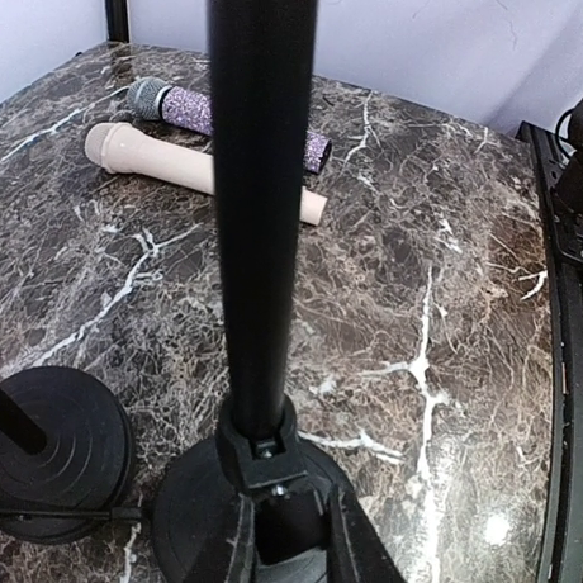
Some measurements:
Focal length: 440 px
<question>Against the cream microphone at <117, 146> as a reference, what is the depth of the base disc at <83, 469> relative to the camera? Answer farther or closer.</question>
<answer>closer</answer>
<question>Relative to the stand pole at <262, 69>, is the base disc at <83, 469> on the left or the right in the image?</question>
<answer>left</answer>
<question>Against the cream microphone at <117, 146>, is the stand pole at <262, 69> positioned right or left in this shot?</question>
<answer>right</answer>
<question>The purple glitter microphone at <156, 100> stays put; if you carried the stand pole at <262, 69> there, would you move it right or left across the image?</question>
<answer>left</answer>
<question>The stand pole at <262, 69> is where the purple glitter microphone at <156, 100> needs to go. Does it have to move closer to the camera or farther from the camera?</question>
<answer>closer</answer>
